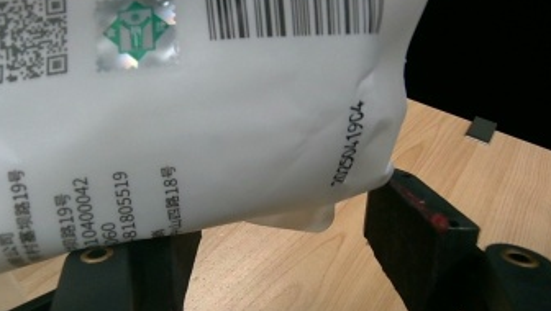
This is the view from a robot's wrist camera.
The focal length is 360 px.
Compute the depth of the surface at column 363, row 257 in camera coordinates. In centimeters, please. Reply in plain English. From where the picture was taken, the surface at column 363, row 257 is about 20.6 centimeters away.
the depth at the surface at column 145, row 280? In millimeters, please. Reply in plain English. The surface at column 145, row 280 has a depth from the camera of 60 millimeters.
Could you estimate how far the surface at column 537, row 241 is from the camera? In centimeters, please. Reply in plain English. Looking through the camera, the surface at column 537, row 241 is about 23.6 centimeters away.
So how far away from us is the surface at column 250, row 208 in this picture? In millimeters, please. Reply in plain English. The surface at column 250, row 208 has a depth from the camera of 63 millimeters.
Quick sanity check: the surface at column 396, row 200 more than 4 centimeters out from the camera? yes
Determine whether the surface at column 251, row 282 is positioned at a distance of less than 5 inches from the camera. no
